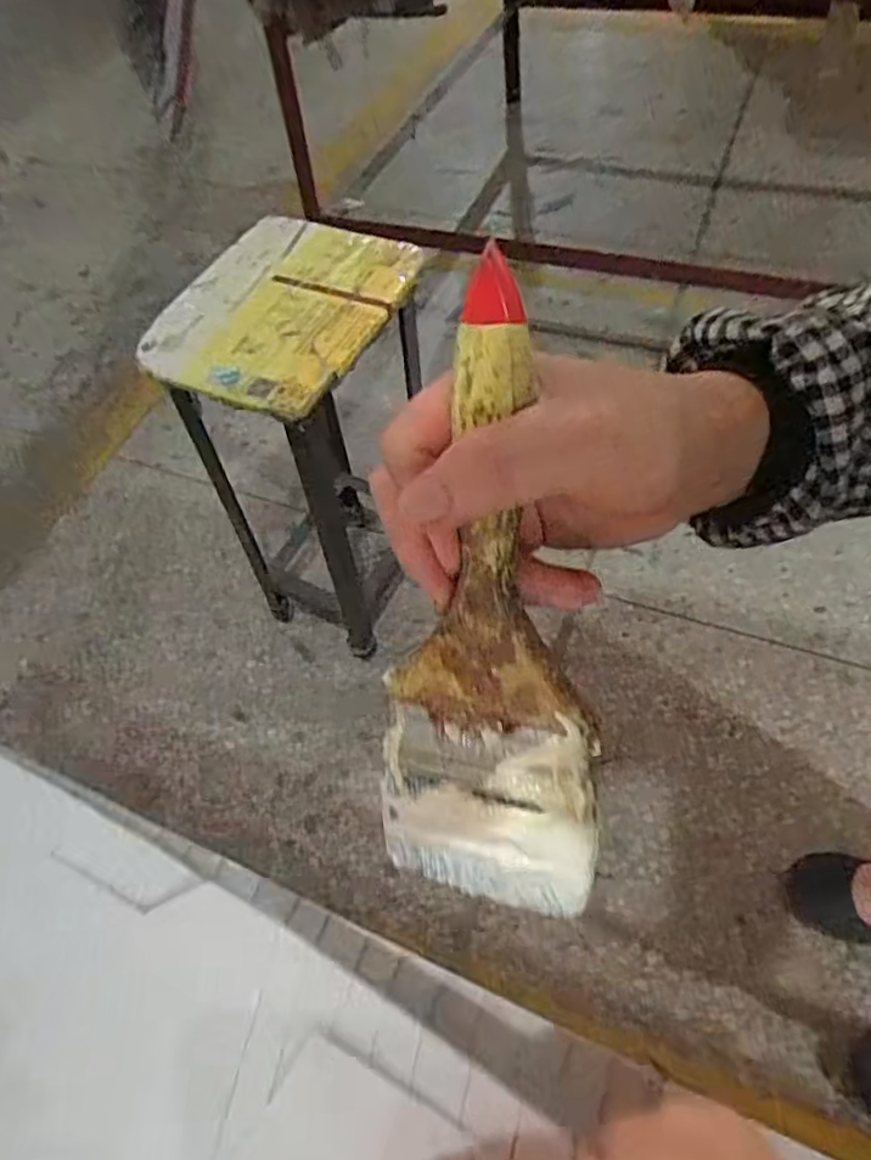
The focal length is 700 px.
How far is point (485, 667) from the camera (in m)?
0.204
